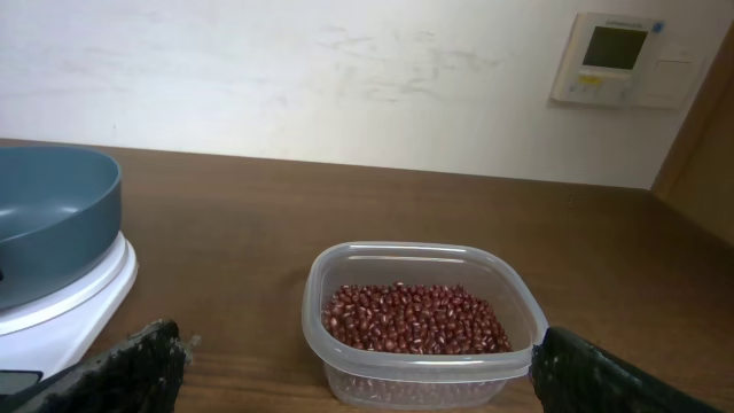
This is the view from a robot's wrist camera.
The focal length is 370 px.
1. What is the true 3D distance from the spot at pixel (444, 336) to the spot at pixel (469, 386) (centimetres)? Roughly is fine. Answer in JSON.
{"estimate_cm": 3}
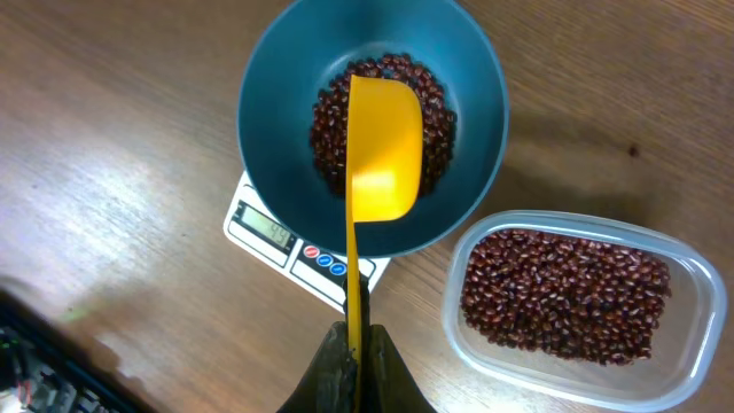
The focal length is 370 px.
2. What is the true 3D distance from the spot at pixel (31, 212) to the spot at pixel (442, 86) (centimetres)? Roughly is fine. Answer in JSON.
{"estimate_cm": 49}
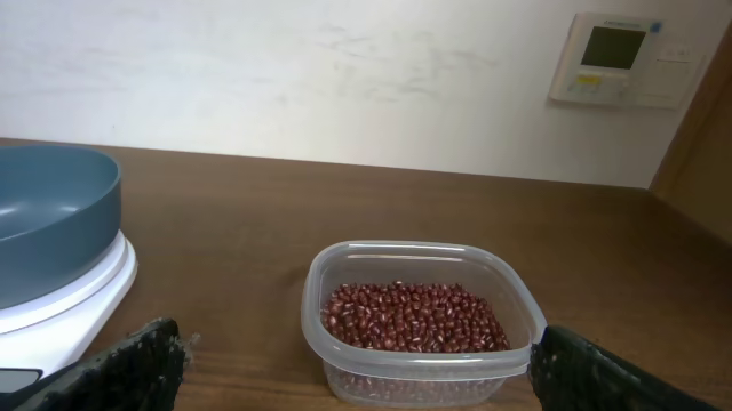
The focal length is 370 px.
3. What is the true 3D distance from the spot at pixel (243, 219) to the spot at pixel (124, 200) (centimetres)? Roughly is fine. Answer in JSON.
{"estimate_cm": 15}
